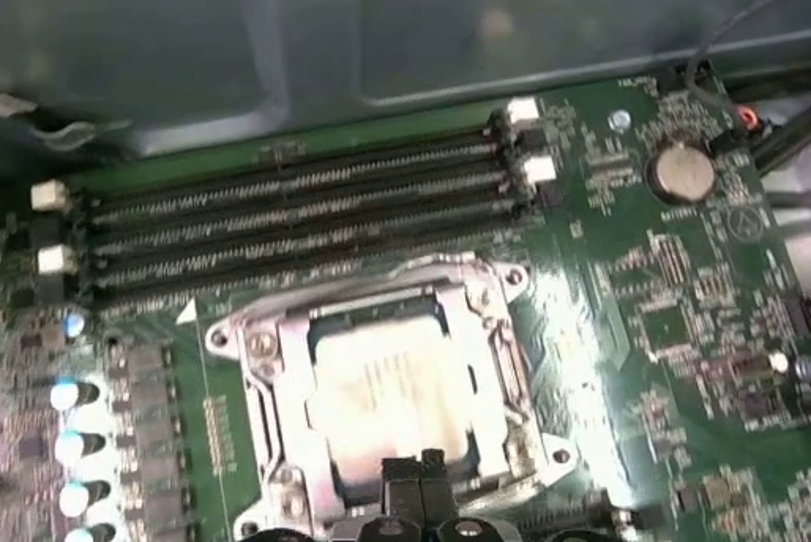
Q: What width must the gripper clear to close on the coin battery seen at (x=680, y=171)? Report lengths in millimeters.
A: about 23 mm
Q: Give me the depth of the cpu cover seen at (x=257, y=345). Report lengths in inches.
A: about 7.4 in
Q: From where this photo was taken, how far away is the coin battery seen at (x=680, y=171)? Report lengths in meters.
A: about 0.209 m
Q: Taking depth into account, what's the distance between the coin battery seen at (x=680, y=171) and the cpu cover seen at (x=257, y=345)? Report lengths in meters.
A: about 0.150 m
